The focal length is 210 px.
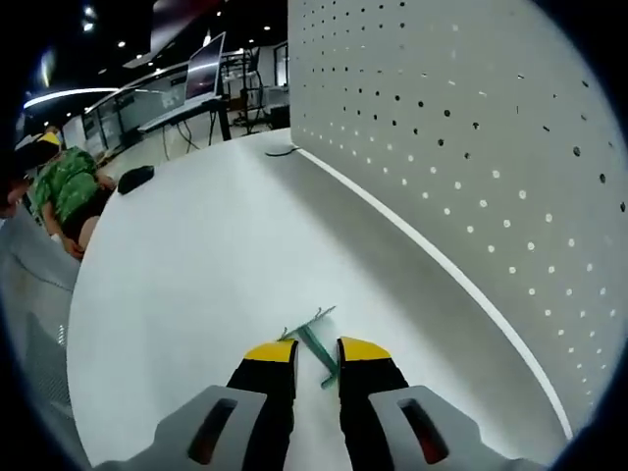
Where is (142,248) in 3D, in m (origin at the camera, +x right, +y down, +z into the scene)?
(-0.205, 0.007, 0.179)

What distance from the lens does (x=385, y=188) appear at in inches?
8.26

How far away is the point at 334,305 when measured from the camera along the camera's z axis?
145mm

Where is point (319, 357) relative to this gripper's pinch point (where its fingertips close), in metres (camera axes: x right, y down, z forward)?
(-0.010, 0.018, -0.010)

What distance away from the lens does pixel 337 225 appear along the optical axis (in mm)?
209

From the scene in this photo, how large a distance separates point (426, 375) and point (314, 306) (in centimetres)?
9.6

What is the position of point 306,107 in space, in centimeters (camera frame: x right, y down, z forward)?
(-1.7, -21.2, 27.5)

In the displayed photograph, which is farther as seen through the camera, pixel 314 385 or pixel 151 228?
pixel 151 228

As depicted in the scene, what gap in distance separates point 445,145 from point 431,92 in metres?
0.046

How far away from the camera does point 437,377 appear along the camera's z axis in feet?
0.333

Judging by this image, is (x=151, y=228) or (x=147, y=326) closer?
(x=147, y=326)

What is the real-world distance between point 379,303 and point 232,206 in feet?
0.636

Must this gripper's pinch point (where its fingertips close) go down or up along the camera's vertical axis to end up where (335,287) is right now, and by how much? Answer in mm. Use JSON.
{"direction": "up", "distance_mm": 20}

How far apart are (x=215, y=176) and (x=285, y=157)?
0.409ft

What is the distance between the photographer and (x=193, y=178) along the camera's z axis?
29.8cm

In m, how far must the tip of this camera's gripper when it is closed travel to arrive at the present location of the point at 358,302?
0.029

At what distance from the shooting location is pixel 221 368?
107mm

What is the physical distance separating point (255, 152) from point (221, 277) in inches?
11.42

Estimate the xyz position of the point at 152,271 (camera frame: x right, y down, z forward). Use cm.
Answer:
(-16.6, 2.9, 15.9)

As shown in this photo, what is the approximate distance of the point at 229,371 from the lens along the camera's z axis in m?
0.106

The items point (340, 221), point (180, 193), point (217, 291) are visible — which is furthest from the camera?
point (180, 193)

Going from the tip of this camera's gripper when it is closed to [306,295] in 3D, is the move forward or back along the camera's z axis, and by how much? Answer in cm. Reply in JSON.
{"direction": "forward", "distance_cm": 2.4}

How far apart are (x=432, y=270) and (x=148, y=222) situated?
0.344m

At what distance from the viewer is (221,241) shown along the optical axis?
0.190 meters

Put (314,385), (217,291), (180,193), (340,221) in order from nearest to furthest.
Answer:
(314,385) < (217,291) < (340,221) < (180,193)

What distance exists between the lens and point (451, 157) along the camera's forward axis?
0.127 metres

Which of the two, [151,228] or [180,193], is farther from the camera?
[180,193]
